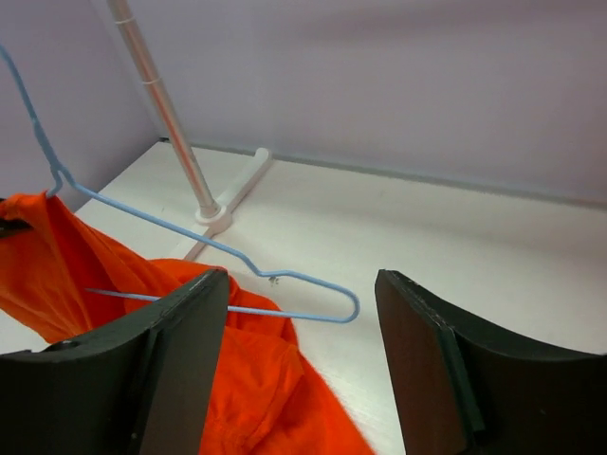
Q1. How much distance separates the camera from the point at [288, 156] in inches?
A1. It's about 29.7 in away.

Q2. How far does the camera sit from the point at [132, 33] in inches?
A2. Its depth is about 16.4 in.

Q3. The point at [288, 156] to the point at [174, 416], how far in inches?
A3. That's roughly 27.1 in.

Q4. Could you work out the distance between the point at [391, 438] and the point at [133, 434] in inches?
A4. Straight line: 14.0 in.

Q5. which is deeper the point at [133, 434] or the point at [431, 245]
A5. It's the point at [431, 245].

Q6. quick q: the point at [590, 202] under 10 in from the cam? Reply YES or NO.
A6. NO

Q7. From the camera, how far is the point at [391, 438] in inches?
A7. Its depth is about 14.2 in.

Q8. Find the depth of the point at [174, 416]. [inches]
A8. The point at [174, 416] sits about 3.6 in away.

